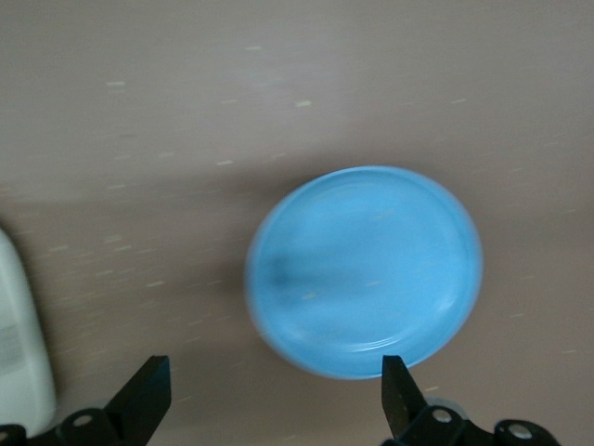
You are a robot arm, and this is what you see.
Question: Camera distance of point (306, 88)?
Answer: 28.9 cm

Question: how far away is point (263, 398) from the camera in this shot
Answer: 36.7 cm

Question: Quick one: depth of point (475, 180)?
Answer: 31.5 cm

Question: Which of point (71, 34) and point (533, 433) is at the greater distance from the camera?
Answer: point (71, 34)

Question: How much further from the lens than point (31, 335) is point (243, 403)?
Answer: 5.7 cm

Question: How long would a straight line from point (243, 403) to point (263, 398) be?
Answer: 2.1 cm

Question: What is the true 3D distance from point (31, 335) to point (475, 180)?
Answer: 41.2 cm

